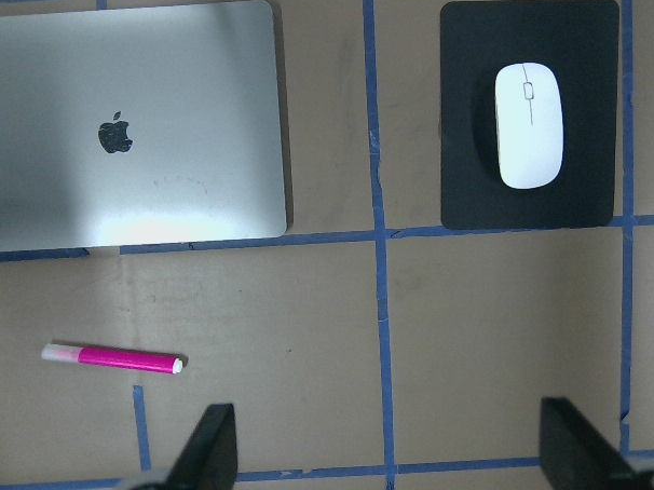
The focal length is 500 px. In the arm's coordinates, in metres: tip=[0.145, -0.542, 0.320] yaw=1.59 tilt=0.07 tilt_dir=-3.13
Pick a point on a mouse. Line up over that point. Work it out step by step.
Mouse: pixel (526, 87)
Spot straight below the gripper: (361, 275)
Gap right in the picture ~ 0.147 m
Gap up in the picture ~ 0.168 m
Picture right, in the arm's axes = (cos(yaw), sin(yaw)) = (cos(1.59), sin(1.59)) = (-0.019, 1.000)
Picture up, in the arm's axes = (-sin(yaw), cos(yaw)) = (-1.000, -0.019)
Move = gap right * picture right + gap up * picture up = 0.147 * (-0.019, 1.000) + 0.168 * (-1.000, -0.019) = (-0.171, 0.144) m
New position = tip + move = (0.145, -0.542) + (-0.171, 0.144) = (-0.026, -0.398) m
Distance to move = sqrt((-0.171)**2 + 0.144**2) = 0.224 m
Already lined up (within 0.02 m)? 0.224 >= 0.02, so no
